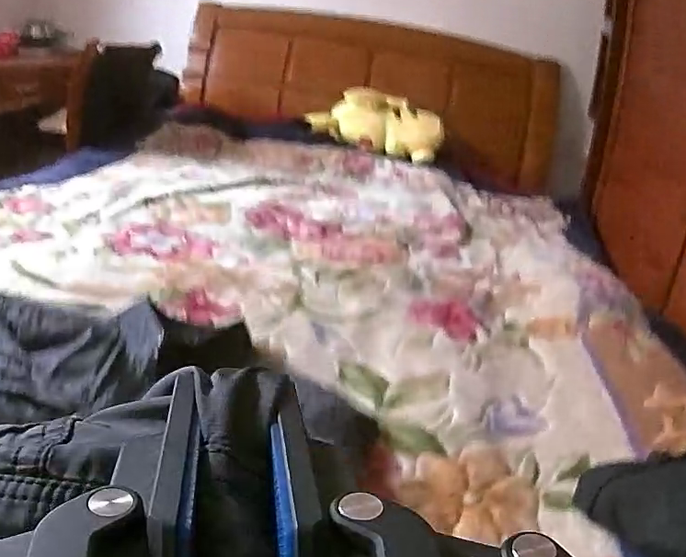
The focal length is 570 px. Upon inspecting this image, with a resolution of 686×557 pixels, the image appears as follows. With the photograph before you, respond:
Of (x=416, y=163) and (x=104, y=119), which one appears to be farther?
(x=416, y=163)

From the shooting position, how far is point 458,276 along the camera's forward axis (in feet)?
4.068

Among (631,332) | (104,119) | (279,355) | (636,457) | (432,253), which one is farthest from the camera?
(104,119)

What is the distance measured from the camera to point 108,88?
1.597m

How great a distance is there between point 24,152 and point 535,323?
65.55 inches

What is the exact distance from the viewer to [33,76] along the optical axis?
1.800 metres

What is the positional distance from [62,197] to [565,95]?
73.26 inches

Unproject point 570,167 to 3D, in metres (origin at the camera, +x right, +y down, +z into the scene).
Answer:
(0.942, -0.430, 2.165)

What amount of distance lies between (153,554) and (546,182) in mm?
2305

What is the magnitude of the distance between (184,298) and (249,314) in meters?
0.110

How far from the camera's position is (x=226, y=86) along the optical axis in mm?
2139

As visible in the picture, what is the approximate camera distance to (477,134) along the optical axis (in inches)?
82.49

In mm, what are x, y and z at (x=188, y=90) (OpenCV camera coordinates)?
(-610, -762, 2155)

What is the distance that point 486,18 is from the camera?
202.4 centimetres

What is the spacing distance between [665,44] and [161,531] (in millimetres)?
1512

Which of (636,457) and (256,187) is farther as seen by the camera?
(256,187)

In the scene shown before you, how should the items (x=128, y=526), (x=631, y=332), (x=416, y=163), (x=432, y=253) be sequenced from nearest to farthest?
(x=128, y=526) → (x=631, y=332) → (x=432, y=253) → (x=416, y=163)

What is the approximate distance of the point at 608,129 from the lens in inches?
62.08

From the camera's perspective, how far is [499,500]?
595 mm

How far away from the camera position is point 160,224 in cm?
117.9

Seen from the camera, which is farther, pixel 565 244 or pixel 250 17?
pixel 250 17

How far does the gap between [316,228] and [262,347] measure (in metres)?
0.605

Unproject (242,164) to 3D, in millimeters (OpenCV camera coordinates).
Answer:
(-321, -370, 1798)
